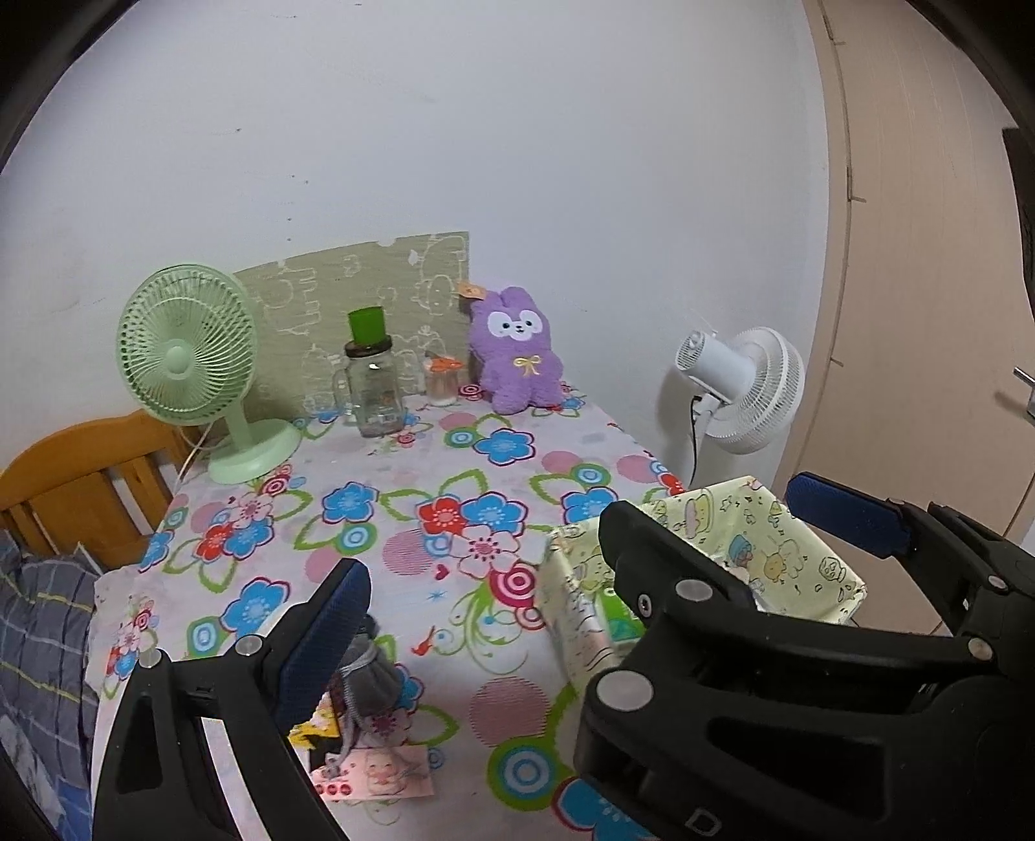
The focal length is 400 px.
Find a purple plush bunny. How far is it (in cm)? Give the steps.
Location: (514, 353)
Edges: (470, 352), (550, 340)
Apparent size = sqrt((550 - 470)**2 + (352 - 340)**2) = 81 px
Real size ~ 13.4 cm
Depth = focal length * real size / apparent size = 400 * 13.4 / 81 = 66.2 cm
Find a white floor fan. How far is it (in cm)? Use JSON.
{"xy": [744, 389], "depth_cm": 72.6}
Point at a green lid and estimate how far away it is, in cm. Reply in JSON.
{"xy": [368, 326], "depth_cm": 50.8}
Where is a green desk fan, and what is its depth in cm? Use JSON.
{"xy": [187, 363], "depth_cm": 34.1}
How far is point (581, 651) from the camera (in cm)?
21.2
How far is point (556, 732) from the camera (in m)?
0.228
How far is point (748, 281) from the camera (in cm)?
84.6
